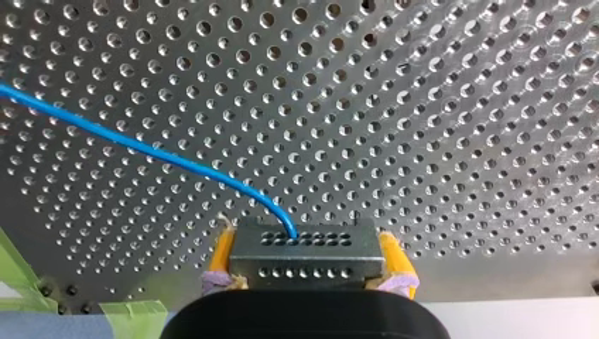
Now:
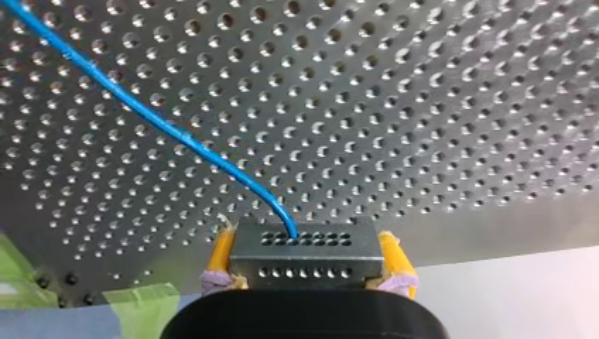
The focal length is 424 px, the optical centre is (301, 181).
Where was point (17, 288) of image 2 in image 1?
[22, 294]
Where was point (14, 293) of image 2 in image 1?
[18, 297]
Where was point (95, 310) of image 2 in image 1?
[91, 319]
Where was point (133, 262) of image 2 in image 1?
[127, 279]
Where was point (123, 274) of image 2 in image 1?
[118, 290]
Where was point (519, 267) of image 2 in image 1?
[481, 311]
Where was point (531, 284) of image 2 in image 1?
[493, 327]
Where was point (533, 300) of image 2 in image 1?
out of view
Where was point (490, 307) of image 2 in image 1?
out of view
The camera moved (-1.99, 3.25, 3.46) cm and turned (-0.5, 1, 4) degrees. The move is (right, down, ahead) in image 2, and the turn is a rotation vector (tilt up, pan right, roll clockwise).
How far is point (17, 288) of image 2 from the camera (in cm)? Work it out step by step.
Match in image 1: (22, 294)
Lens distortion: small
With the camera's turn undone = (22, 294) rotated by (0.5, -1, -4) degrees = (21, 311)
Disparity in y = 311 - 288 = 23 px
Pixels from centre = 311 - 181 = 130 px
Depth = (focal length * move down - pixels from centre * move ahead) / disparity = (424 * 3.25 - 130 * 3.46) / 23 = (1378 - 449.8) / 23 = 928.2 / 23 = 40.4 cm
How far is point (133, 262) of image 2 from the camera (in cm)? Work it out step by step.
Match in image 1: (127, 279)
Lens distortion: small
With the camera's turn undone = (127, 279) rotated by (0.5, -1, -4) degrees = (126, 288)
Disparity in y = 288 - 262 = 26 px
Pixels from centre = 288 - 181 = 107 px
Depth = (focal length * move down - pixels from centre * move ahead) / disparity = (424 * 3.25 - 107 * 3.46) / 26 = (1378 - 370.22) / 26 = 1007.78 / 26 = 38.8 cm
